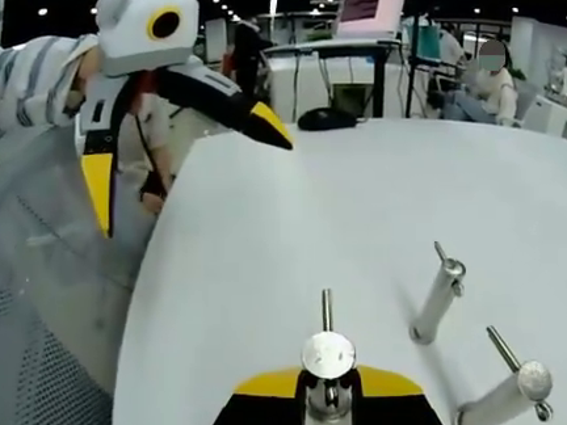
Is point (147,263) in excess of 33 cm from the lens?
no

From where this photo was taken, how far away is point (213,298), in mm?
approx. 196 mm

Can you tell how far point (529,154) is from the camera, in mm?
approx. 410 mm

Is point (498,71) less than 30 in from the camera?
no

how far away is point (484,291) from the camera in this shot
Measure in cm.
approx. 16.7 cm

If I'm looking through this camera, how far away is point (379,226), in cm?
approx. 24.7 cm

